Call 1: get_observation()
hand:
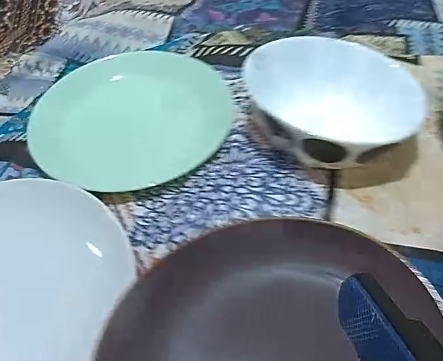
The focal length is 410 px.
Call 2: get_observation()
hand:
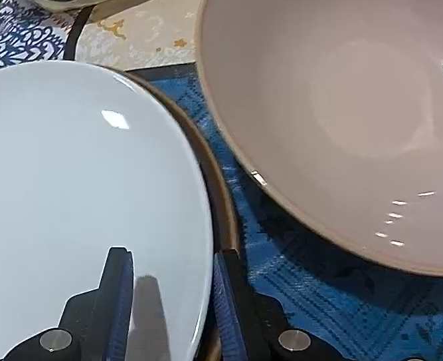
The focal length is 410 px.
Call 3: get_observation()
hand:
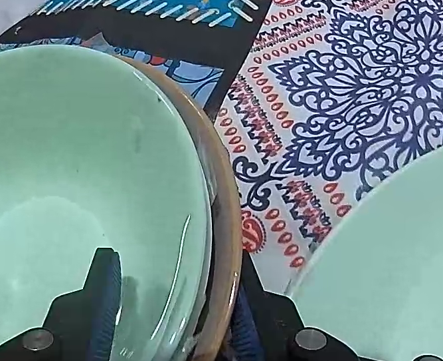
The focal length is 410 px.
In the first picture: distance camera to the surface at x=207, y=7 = 0.628 m
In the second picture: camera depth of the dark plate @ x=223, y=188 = 0.142 m
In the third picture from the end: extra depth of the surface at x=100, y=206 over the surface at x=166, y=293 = 0.053 m
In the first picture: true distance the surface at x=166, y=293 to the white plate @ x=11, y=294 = 0.112 m
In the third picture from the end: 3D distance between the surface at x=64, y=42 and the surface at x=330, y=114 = 0.443 m
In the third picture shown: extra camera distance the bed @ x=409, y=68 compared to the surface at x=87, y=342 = 0.095 m
